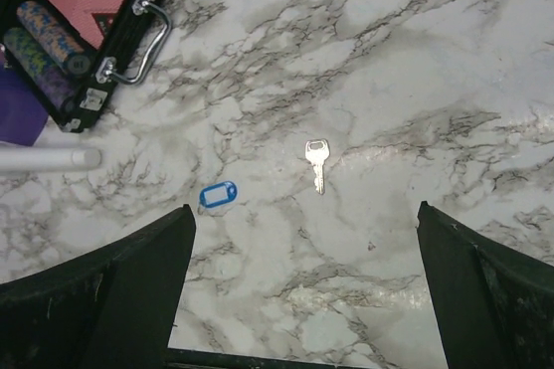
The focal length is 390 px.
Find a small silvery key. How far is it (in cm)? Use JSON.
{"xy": [316, 149], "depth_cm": 38.0}
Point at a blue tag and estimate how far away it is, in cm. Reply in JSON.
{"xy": [222, 193], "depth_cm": 42.4}
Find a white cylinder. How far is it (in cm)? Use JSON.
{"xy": [16, 159], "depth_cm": 54.1}
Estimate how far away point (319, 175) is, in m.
0.378
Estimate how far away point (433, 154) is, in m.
0.333
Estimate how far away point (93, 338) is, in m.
0.084
